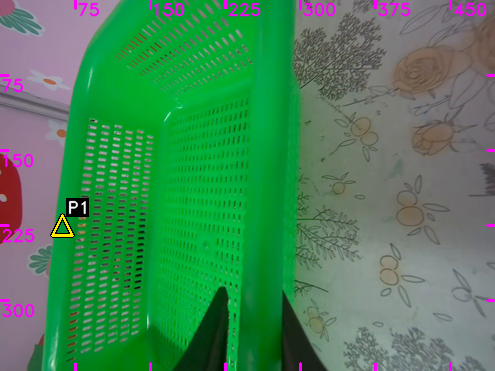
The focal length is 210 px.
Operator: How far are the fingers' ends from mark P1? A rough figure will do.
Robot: approx. 188 millimeters
